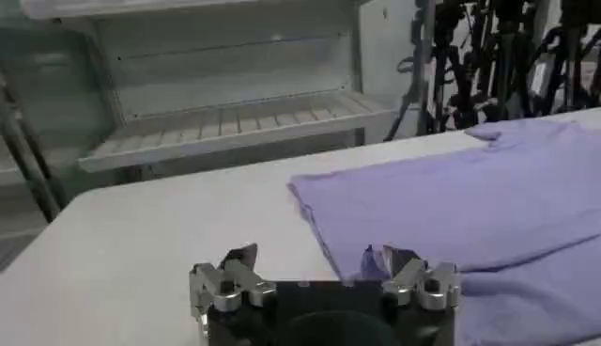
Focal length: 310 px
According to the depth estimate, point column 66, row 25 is 88.2 cm from the camera.
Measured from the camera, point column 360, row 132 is 131.7 cm away.
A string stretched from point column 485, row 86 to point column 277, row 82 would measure 76.6 cm.
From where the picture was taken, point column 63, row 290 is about 28.8 cm away.
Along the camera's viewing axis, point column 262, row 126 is 93.4 cm out.
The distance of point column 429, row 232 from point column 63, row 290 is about 35.8 cm.
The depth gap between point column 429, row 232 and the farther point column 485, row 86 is 80.0 cm.
